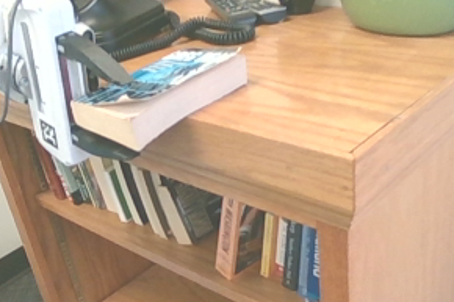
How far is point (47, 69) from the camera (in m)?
0.665
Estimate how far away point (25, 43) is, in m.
0.676
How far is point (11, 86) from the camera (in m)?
0.716
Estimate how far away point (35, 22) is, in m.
0.636
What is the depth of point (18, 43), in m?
0.678
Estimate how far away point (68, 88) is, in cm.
69.0
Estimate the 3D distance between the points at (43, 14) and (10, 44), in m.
0.077
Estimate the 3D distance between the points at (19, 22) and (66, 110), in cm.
10.3
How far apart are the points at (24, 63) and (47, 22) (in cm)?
8.4
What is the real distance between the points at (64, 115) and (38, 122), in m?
0.065
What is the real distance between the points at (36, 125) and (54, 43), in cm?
13.7
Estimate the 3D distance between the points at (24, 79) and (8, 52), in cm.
3.3
